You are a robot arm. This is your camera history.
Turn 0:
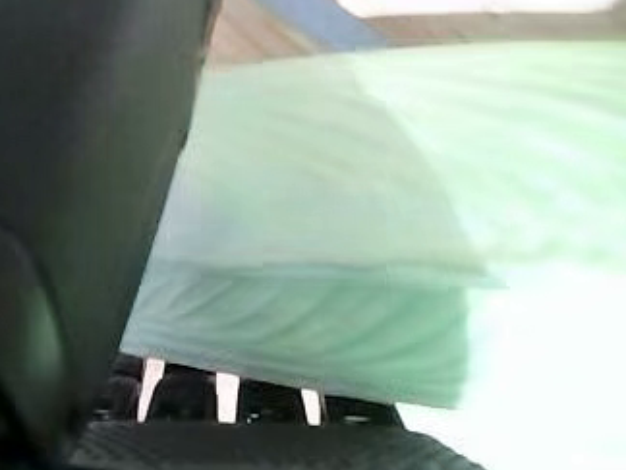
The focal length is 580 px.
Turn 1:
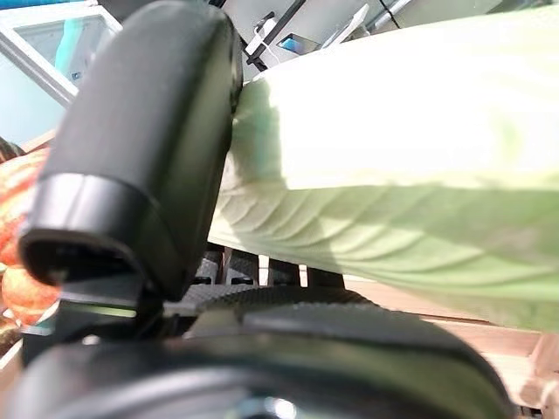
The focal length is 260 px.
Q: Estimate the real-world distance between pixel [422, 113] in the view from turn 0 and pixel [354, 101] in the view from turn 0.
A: They're about 1.9 centimetres apart.
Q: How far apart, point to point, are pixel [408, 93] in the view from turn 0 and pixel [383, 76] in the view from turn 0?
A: Best guess: 0.9 centimetres.
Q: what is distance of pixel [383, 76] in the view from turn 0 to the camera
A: Roughly 17.3 centimetres.
